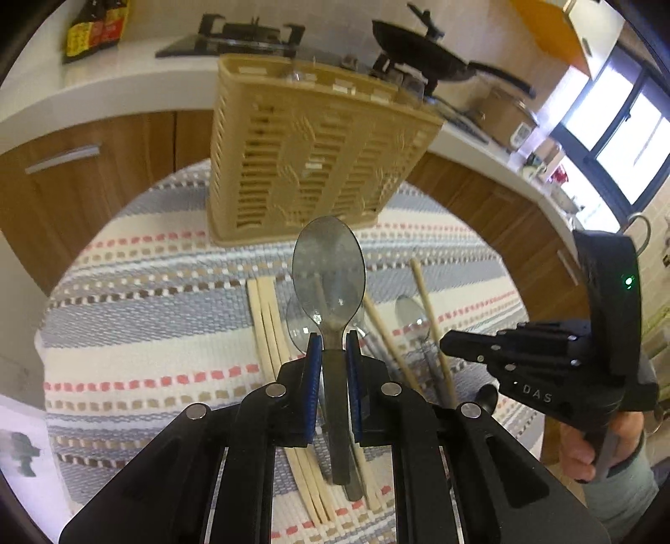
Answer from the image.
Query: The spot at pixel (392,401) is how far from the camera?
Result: 2.8 inches
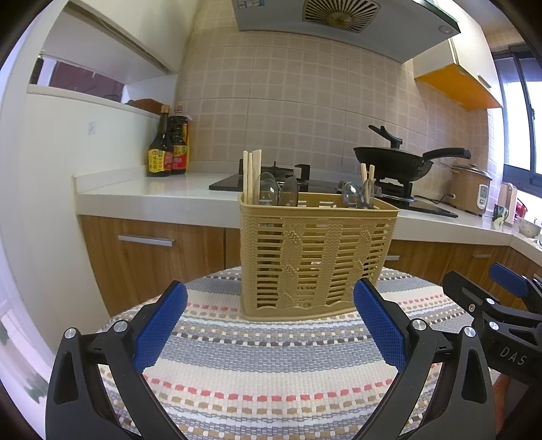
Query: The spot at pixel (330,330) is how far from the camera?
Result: 8.8 inches
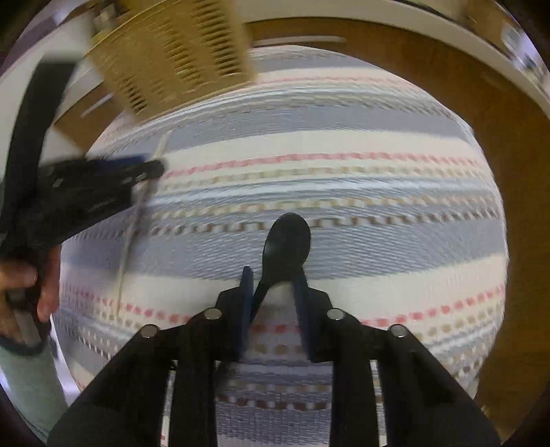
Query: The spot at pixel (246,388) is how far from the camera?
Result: 4.4 inches
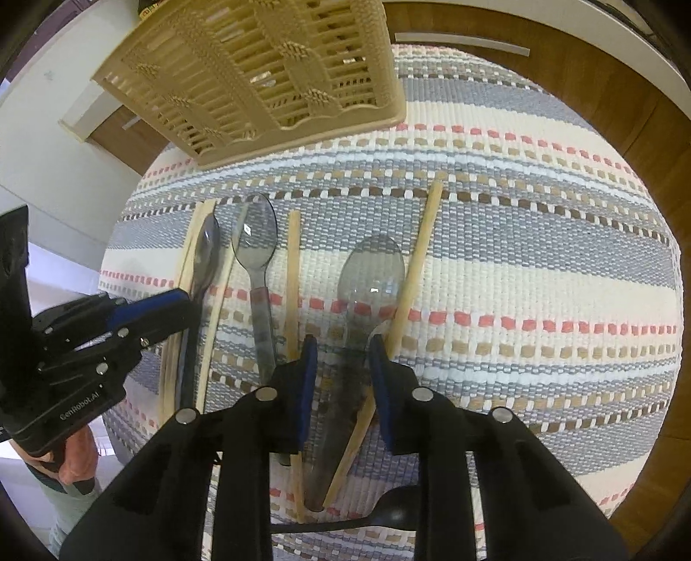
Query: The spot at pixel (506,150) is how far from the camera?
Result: 5.3 inches
